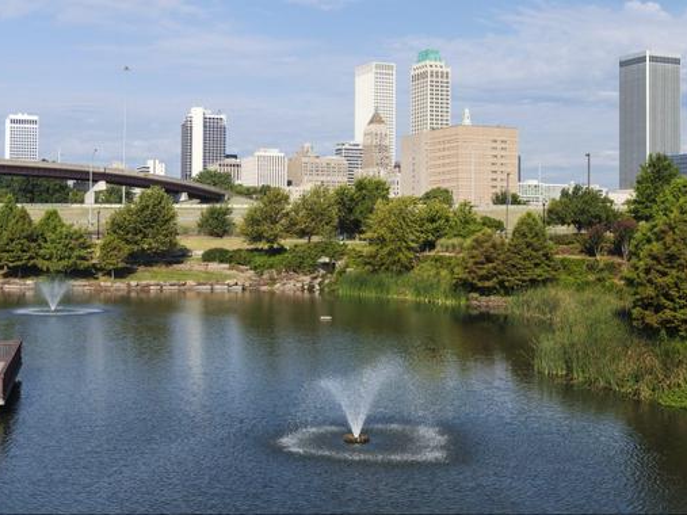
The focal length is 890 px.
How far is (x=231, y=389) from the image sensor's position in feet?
135

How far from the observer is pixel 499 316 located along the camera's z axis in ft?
234

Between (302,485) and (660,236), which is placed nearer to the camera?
(302,485)

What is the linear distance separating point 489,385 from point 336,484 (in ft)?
57.3

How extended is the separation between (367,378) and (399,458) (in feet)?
46.0

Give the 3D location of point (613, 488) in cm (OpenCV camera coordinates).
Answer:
(842, 722, 2800)

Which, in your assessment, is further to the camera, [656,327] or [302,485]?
[656,327]

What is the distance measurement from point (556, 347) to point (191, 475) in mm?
23986

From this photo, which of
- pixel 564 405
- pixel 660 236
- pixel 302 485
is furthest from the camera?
pixel 660 236

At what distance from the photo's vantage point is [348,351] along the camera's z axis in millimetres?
52700

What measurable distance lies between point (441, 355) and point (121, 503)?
28955mm

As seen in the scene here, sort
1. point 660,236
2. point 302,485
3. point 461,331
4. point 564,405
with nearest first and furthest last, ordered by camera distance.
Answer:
point 302,485
point 564,405
point 660,236
point 461,331

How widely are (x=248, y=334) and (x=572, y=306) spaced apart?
75.0 ft

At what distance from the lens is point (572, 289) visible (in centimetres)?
7283

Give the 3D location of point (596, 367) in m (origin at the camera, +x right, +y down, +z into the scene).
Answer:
(12.18, 5.31, 43.08)

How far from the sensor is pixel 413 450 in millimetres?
31419

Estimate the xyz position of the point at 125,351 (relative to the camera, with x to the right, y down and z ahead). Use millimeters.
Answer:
(-12754, 5509, 51395)

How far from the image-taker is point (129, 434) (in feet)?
108

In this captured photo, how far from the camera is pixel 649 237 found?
5896 centimetres

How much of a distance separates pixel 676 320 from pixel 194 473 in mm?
26190

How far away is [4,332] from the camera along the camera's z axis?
58.0 m

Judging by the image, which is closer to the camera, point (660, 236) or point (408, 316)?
point (660, 236)

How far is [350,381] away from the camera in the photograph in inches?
1705
